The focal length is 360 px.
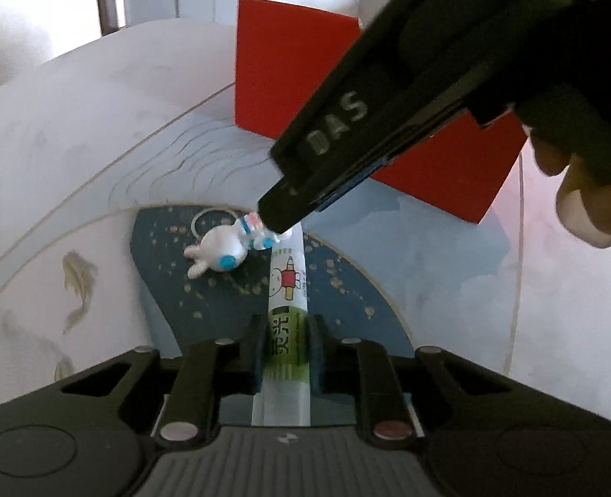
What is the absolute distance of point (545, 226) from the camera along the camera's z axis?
0.253 meters

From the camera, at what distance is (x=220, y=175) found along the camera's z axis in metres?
0.238

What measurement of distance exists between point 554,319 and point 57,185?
0.354 meters

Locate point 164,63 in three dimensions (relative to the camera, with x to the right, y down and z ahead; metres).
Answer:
(-0.157, -0.207, 0.348)

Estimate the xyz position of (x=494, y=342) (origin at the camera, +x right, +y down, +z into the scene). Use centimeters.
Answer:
(10.8, 5.4, 18.1)

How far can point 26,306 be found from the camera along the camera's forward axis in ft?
0.506

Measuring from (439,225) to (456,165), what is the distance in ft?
0.139

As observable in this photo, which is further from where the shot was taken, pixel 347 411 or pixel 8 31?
pixel 8 31

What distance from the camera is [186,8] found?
2.015 m

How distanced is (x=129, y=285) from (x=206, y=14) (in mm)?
2482

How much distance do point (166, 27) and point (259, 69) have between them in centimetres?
33.4

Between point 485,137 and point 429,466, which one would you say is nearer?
point 429,466

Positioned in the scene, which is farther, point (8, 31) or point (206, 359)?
point (8, 31)

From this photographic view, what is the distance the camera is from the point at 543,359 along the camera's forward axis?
0.177m

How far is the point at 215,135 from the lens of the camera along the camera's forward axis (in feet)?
0.877

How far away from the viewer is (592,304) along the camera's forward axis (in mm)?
208

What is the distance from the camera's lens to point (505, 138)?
0.609ft
